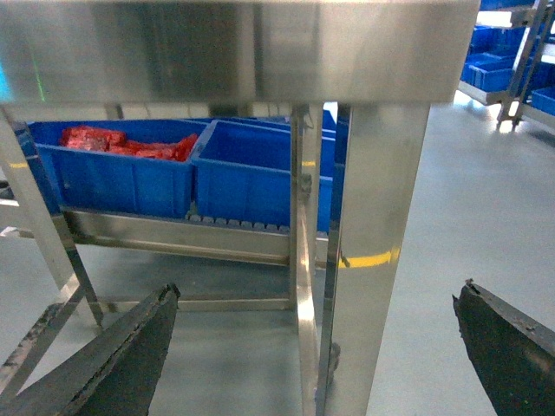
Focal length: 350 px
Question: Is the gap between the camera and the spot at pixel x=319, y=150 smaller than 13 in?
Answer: Nope.

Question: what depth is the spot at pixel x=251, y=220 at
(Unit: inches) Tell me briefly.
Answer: Approximately 38.6 in.

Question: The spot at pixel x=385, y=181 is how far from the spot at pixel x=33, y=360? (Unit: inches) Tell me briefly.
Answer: Around 32.7 in.

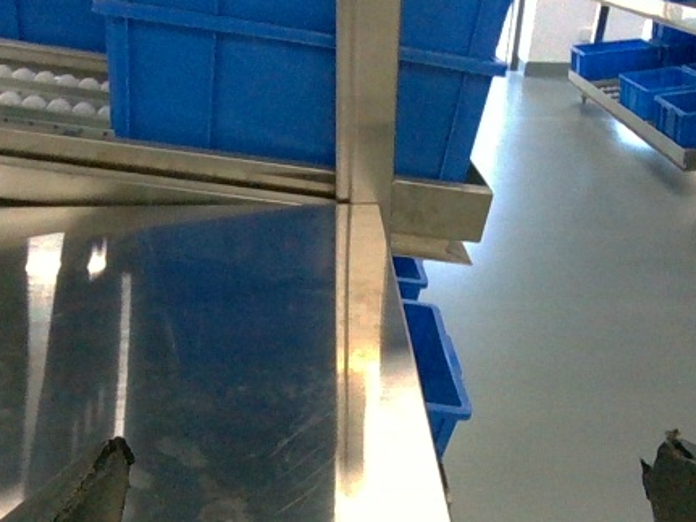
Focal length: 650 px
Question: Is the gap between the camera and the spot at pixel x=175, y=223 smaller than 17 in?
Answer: Nope.

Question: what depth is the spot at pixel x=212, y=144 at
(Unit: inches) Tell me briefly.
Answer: Approximately 32.5 in.

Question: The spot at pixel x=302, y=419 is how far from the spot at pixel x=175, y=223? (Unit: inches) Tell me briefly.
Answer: Around 14.1 in.

